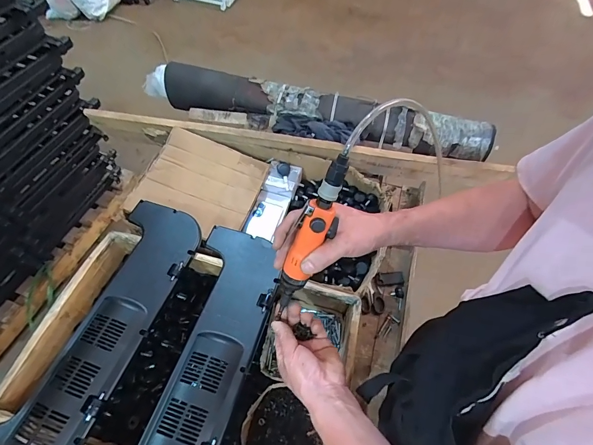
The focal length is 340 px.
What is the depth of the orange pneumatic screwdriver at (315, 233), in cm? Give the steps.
Edges: (345, 152), (279, 316)
Actual span across the view ≈ 23.8 cm
Span in pixels = √((345 - 279)² + (316 - 152)²) = 177 px
Depth = focal length · actual span / span in pixels = 340 · 23.8 / 177 = 45.7 cm
